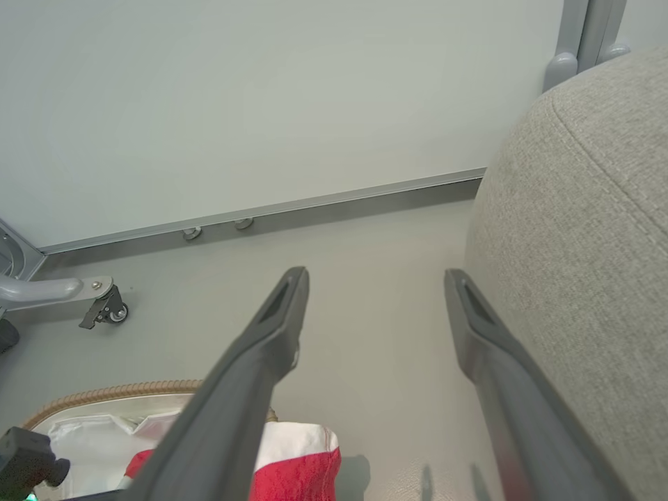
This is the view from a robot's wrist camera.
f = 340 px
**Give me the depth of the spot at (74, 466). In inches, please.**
14.3 in

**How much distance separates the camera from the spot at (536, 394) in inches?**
2.5 in

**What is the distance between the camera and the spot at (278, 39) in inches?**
16.1 in

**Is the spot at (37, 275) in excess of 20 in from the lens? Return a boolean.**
true

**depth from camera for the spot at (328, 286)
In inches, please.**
21.4 in

